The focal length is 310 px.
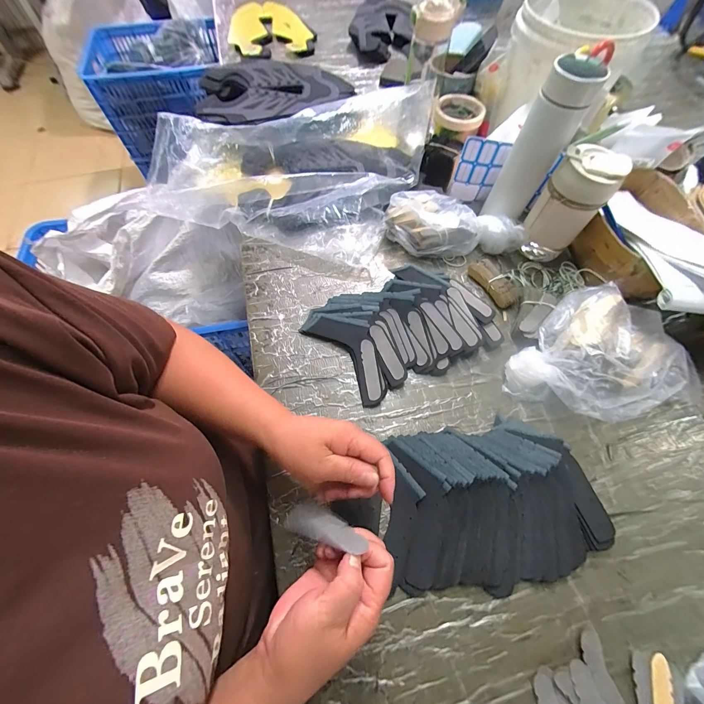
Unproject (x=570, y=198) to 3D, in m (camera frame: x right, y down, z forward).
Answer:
(0.300, -0.211, 0.428)

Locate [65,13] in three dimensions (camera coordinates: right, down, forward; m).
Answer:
(-1.204, -1.422, 1.312)

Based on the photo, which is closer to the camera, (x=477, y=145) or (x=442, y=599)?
(x=442, y=599)

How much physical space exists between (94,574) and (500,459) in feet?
1.231

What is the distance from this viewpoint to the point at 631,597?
12.93 inches

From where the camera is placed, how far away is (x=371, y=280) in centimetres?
51.3

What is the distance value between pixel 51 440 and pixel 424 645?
0.366m

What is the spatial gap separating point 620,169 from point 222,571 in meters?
0.629

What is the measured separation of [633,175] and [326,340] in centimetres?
56.4

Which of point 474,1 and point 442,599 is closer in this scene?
point 442,599

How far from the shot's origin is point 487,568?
1.077 feet

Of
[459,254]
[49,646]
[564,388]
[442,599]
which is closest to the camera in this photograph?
[49,646]

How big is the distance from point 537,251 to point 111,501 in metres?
0.623

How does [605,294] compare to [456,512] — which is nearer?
[456,512]

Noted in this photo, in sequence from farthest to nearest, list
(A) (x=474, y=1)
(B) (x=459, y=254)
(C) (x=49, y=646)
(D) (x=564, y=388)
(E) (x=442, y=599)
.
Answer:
1. (A) (x=474, y=1)
2. (B) (x=459, y=254)
3. (D) (x=564, y=388)
4. (E) (x=442, y=599)
5. (C) (x=49, y=646)

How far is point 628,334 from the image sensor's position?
0.393 meters

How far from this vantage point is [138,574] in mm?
204

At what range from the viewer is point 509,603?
0.325 m

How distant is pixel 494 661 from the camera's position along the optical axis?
0.304 metres

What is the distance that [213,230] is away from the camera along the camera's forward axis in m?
0.744

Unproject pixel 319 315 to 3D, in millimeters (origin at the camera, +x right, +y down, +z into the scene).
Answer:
(-48, -54, 462)

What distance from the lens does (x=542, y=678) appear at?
0.972 ft

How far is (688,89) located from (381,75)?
71.2 centimetres
